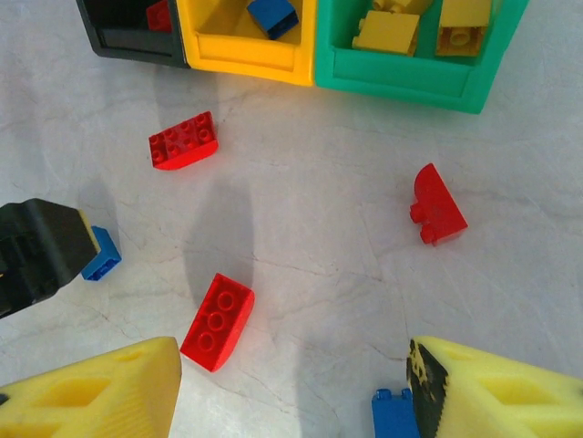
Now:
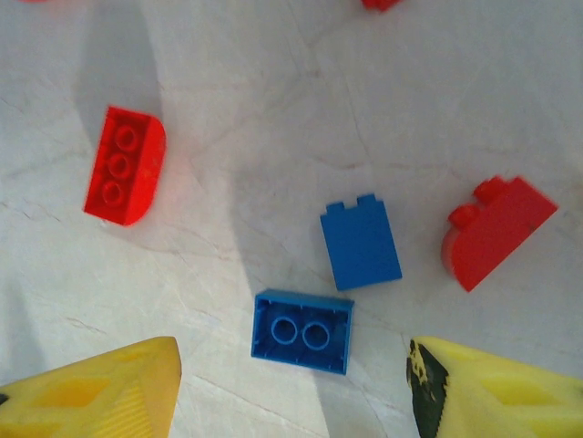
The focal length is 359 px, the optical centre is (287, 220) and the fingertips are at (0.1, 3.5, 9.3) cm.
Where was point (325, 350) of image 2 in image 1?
out of view
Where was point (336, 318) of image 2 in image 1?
out of view
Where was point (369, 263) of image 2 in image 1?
out of view
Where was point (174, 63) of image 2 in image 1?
[268, 242]
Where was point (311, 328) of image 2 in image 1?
out of view
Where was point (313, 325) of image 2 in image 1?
out of view
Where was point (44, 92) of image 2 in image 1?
[160, 237]
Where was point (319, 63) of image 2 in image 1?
[382, 272]
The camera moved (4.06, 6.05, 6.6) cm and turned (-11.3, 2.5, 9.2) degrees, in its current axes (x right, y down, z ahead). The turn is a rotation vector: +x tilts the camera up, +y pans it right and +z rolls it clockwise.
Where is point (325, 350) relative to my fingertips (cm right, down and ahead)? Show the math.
Match in image 1: out of view, so can't triangulate
Estimated depth: about 17.9 cm
Right of the camera = (x - centre x) * depth / focal length = (325 - 287) * 17.9 / 359 = 1.9 cm
Down from the camera = (y - centre y) * depth / focal length = (350 - 220) * 17.9 / 359 = 6.5 cm
Offset = (right, down, depth) - fingertips = (1.9, 6.5, 17.9) - (0.1, 3.5, 9.3) = (1.8, 3.0, 8.6) cm
Would closing now pinch that exact spot? no
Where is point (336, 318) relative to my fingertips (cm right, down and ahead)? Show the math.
Match in image 1: out of view, so can't triangulate
Estimated depth: about 17.8 cm
Right of the camera = (x - centre x) * depth / focal length = (336 - 287) * 17.8 / 359 = 2.4 cm
Down from the camera = (y - centre y) * depth / focal length = (318 - 220) * 17.8 / 359 = 4.9 cm
Offset = (right, down, depth) - fingertips = (2.4, 4.9, 17.8) - (0.1, 3.5, 9.3) = (2.3, 1.4, 8.5) cm
Would closing now pinch that exact spot? no
